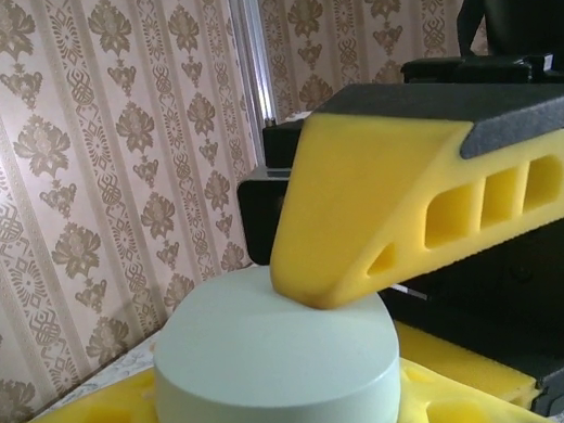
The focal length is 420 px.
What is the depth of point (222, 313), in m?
0.073
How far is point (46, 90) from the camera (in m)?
0.506
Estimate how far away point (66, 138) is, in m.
0.530
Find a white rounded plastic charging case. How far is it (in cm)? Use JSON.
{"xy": [277, 391], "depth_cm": 5.6}
